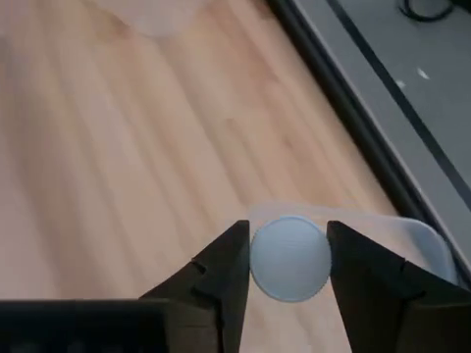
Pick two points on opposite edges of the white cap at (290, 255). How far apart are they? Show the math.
Actual size ~ 2.6 cm
Opposite edges: (290, 216), (290, 301)
Apparent size = 301 - 216 = 85 px
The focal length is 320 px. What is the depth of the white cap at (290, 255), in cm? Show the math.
Depth = focal length * actual size / apparent size = 320 * 2.6 / 85 = 9.8 cm
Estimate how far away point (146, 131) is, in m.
0.27
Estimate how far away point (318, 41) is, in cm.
33.0
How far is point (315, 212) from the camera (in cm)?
28.0
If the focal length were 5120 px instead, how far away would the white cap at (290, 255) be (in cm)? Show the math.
Depth = focal length * actual size / apparent size = 5120 * 2.6 / 85 = 156.6 cm
